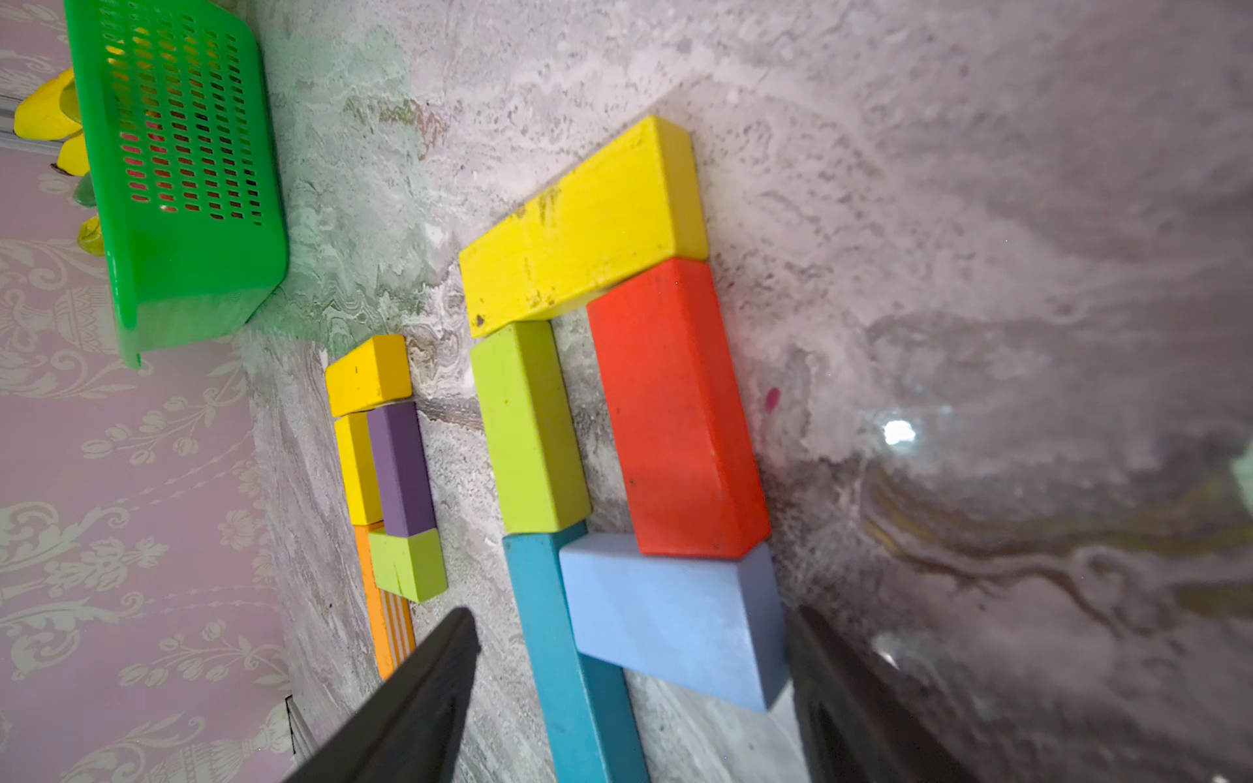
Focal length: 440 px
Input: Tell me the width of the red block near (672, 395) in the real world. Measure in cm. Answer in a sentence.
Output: The red block near (672, 395) is roughly 3.1 cm across.
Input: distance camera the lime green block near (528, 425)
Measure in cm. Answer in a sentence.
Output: The camera sees the lime green block near (528, 425) at a depth of 13.4 cm.
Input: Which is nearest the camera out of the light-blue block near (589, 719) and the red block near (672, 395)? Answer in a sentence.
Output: Between the light-blue block near (589, 719) and the red block near (672, 395), the lens is nearest to the red block.
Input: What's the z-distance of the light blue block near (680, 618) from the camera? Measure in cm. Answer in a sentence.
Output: The distance between the lens and the light blue block near (680, 618) is 10.1 cm.
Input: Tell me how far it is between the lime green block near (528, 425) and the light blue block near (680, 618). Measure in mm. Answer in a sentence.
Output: The lime green block near (528, 425) and the light blue block near (680, 618) sit about 66 mm from each other.
